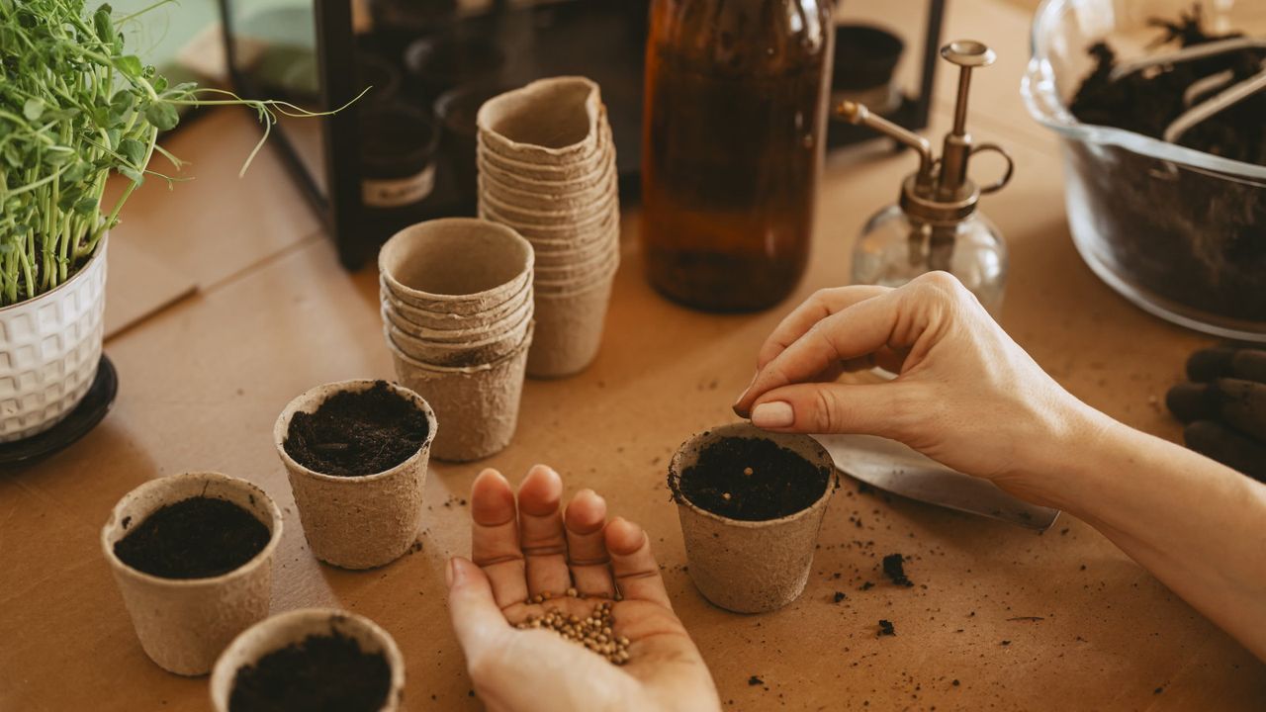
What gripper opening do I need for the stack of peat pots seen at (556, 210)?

Approx. 6.5 cm.

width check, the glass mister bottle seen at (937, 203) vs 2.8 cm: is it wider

Yes.

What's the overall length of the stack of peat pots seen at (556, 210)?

Approx. 14.2 cm.

